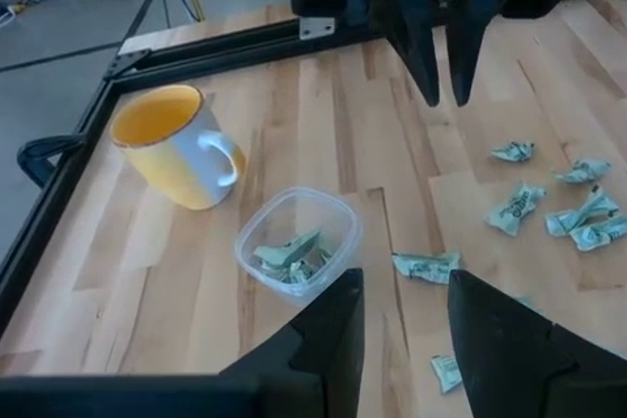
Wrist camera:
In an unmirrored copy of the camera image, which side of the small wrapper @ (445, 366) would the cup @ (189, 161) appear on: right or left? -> left
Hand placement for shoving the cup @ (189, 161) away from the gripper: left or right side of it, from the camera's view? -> right
